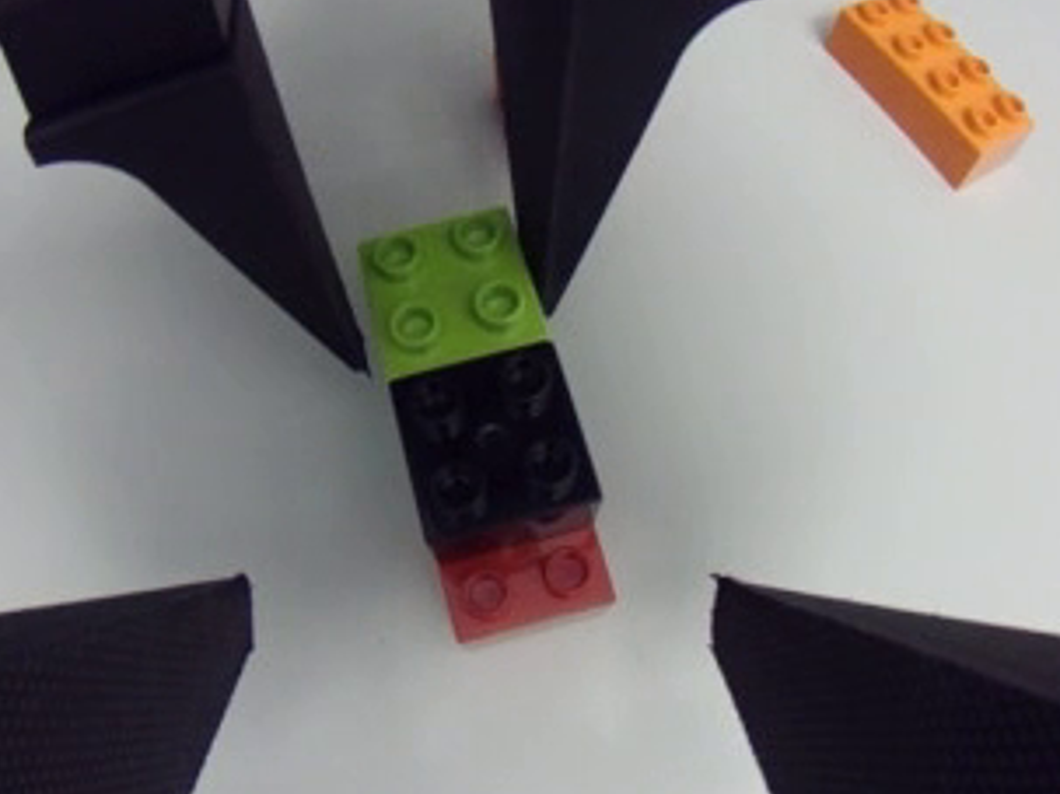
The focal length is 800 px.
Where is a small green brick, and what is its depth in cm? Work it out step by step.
Location: (442, 271)
Opposite edges: (371, 312), (527, 271)
Size in pixels = √((527 - 371)² + (312 - 271)²) = 161 px
True size ≈ 3.0 cm
Distance from the camera = focal length · true size / size in pixels = 800 · 3.0 / 161 = 14.9 cm
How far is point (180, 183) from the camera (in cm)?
10.3
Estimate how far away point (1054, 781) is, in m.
0.043
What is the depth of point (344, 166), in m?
0.211
